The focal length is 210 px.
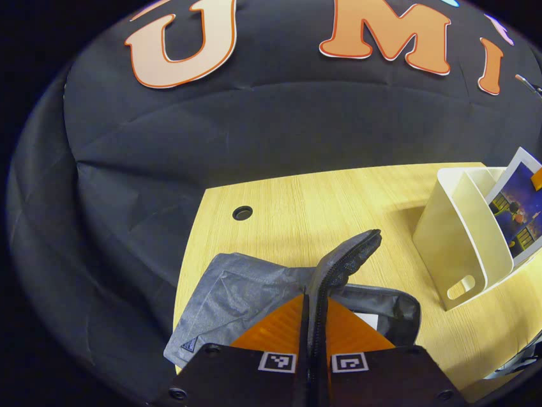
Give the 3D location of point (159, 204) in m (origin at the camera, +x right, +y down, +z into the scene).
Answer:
(-0.431, -0.001, 0.706)

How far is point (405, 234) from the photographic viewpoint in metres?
0.41

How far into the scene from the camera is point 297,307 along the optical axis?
11.4 centimetres

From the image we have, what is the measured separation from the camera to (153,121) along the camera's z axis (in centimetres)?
45.6

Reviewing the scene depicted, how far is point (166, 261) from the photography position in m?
0.79

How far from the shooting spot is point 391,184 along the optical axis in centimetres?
54.1

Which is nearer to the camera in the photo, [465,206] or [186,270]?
[465,206]

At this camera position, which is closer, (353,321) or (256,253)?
(353,321)

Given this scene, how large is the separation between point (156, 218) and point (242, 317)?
63.0 cm

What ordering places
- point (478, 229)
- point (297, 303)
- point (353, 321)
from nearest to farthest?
point (353, 321), point (297, 303), point (478, 229)

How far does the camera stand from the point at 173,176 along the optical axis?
617mm

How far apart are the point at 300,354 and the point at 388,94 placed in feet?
1.97

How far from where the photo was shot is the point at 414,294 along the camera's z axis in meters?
0.29

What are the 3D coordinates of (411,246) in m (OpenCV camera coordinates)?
(0.318, 0.110, 0.378)

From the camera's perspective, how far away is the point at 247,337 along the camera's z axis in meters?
0.08

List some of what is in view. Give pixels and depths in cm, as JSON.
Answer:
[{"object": "cream plastic bookshelf", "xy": [454, 235], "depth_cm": 23.4}, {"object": "pale wooden worktop", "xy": [311, 197], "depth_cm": 56.5}]

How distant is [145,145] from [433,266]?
2.684 feet

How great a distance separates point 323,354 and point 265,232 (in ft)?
1.43
